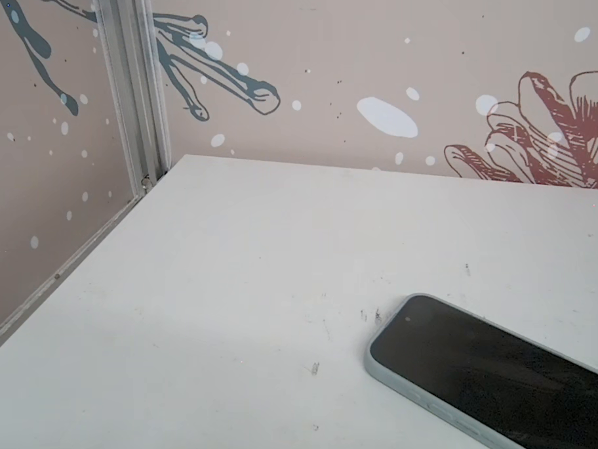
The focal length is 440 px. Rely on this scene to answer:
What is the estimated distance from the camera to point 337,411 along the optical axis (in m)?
0.237

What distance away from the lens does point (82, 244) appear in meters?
0.440

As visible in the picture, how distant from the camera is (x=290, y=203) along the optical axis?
0.425 metres

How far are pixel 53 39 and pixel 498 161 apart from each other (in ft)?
1.434

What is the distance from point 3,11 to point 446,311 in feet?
1.271

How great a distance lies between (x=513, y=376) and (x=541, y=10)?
0.310 m

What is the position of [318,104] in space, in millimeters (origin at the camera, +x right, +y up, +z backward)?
(17, 116, -481)

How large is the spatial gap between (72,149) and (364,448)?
36.8 cm

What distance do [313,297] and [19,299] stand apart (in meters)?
0.260

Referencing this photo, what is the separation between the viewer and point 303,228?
0.390 meters

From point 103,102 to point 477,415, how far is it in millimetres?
435

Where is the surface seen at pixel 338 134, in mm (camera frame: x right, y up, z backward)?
(38, 88, -491)

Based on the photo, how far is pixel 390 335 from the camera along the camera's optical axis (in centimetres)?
26.9

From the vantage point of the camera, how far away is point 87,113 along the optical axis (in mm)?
437

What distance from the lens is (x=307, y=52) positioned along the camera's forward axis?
46.1cm

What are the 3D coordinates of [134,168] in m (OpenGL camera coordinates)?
(-0.198, 0.061, -0.512)

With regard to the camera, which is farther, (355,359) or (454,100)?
(454,100)

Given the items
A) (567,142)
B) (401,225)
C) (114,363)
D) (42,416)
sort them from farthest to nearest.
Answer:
(567,142)
(401,225)
(114,363)
(42,416)

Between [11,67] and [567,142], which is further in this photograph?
[567,142]

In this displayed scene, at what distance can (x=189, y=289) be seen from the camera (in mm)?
316

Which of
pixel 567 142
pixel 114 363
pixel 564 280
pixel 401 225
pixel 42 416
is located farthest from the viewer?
pixel 567 142

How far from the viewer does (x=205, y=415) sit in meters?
0.229

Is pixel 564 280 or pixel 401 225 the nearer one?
pixel 564 280
